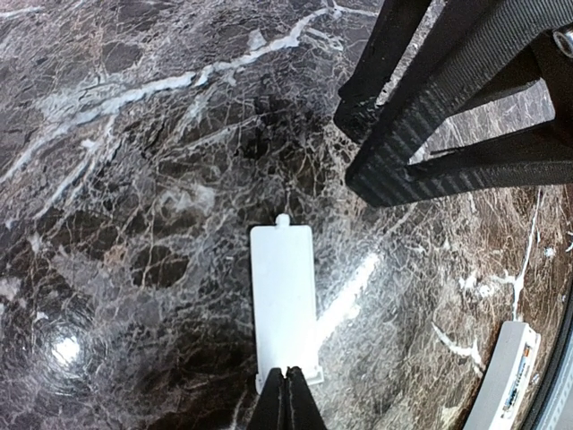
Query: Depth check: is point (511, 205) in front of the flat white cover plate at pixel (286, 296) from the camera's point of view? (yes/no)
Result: no
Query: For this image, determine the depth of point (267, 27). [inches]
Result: Somewhere near 4.9 inches.
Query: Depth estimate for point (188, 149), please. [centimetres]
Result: Looks like 10.6 centimetres.
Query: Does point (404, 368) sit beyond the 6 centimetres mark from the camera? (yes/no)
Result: yes
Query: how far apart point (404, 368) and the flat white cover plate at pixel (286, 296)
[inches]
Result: About 2.9 inches, straight-line.
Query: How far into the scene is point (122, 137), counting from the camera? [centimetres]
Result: Its depth is about 9.8 centimetres.
